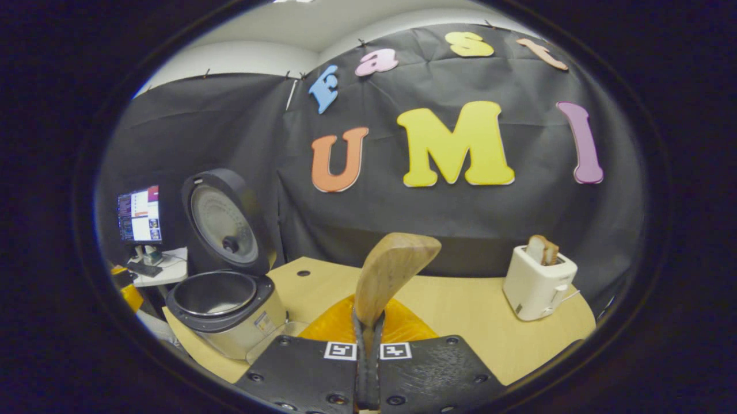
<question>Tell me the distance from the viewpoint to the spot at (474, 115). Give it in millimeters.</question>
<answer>435 millimeters from the camera.</answer>
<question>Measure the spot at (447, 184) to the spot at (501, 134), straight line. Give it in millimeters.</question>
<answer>Straight line: 259 millimeters.</answer>
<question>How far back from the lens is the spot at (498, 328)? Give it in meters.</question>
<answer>Around 0.258 meters.</answer>
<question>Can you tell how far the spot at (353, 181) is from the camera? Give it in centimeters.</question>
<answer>72.5 centimeters, roughly.</answer>
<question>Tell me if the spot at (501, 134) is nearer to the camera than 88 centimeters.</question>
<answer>yes</answer>
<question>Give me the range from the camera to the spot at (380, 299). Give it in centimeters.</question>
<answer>Its depth is about 9.5 centimeters.</answer>
